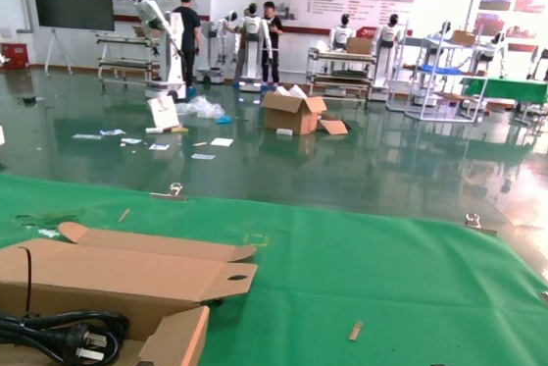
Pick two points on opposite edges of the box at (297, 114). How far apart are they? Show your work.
True span ≈ 55.2 cm
Opposite edges: (265, 111), (317, 116)
Apparent span = √((317 - 265)² + (116 - 111)²) = 52 px
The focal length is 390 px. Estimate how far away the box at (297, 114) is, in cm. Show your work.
Depth = focal length × true span / apparent span = 390 × 55.2 / 52 = 414.0 cm
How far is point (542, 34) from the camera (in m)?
4.79
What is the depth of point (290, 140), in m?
3.88
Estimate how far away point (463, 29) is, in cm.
495.8
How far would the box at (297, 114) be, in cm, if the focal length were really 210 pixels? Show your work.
Depth = focal length × true span / apparent span = 210 × 55.2 / 52 = 222.9 cm
